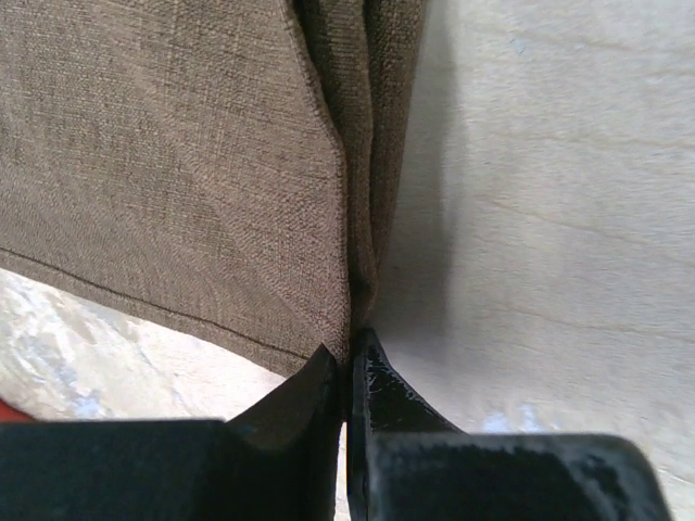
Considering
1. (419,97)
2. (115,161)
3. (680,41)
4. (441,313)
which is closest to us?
(680,41)

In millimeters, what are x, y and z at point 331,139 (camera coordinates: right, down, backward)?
(-4, -30, -117)

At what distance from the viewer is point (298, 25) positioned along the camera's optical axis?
0.111 meters

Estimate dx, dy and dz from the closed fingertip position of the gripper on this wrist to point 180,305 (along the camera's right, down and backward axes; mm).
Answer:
(-65, -9, -34)

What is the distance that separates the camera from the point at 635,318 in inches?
4.59

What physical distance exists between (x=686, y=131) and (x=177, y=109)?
12.7cm

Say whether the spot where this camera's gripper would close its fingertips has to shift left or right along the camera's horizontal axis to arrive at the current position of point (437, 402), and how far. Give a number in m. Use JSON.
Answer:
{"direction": "right", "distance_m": 0.028}

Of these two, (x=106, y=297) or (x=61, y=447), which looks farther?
(x=106, y=297)

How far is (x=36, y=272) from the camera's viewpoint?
8.17 inches

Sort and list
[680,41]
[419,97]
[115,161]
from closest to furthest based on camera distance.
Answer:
[680,41] → [419,97] → [115,161]

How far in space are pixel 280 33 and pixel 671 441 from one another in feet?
0.499

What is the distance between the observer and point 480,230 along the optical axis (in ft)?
0.406

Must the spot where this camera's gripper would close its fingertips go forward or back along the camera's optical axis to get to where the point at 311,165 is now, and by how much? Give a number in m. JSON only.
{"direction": "back", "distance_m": 0.026}

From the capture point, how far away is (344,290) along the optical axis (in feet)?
0.431

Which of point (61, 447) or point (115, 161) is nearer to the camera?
point (61, 447)

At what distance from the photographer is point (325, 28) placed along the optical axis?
11.1 centimetres

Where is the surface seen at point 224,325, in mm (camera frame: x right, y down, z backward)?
(-45, 24, -176)

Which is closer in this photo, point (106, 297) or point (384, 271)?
point (384, 271)

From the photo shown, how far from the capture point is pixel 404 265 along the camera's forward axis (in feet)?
0.451

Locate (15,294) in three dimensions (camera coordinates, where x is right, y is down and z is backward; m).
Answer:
(-0.152, 0.016, -0.222)

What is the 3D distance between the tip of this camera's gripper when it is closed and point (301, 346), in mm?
24

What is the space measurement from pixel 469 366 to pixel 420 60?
0.089m

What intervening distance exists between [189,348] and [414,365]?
0.094 m

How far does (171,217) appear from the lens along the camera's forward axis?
0.162m

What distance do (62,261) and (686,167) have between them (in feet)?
0.713

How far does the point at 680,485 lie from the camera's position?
13.1 centimetres

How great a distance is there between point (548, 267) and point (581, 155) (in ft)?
0.099
